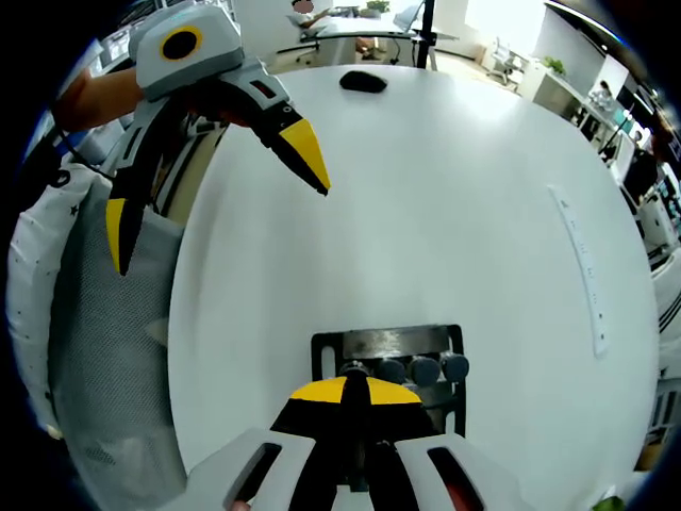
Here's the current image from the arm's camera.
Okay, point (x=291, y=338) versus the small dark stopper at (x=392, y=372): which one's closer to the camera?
The small dark stopper at (x=392, y=372).
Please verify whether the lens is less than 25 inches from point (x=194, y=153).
No.
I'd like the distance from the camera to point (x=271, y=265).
21.9 centimetres.
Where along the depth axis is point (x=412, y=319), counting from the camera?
19.9 centimetres.
